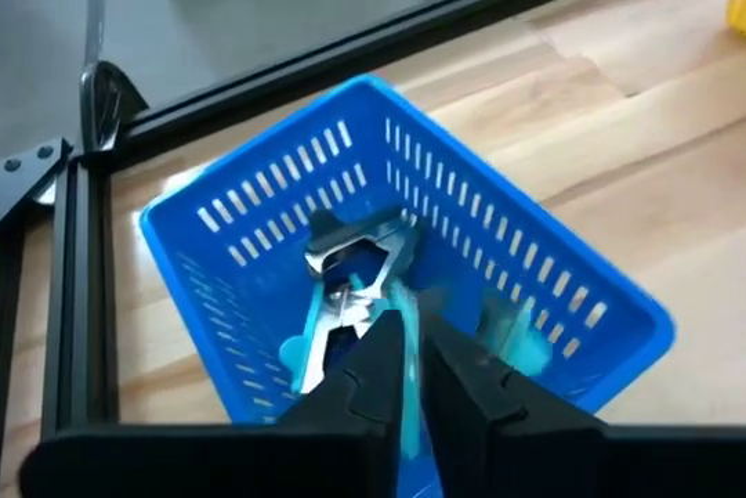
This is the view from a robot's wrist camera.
I need the distance from the fingertips to the staple remover located at (354, 277). [centimeters] Roughly is fine.
That's about 7 cm.
How far forward is the blue basket located at (572, 298), measured from the fingertips along where the gripper points? [centimeters] Roughly is fine.
Approximately 3 cm.
Does the direction the gripper faces take it within 3 cm of the blue basket located at (572, 298)?
no
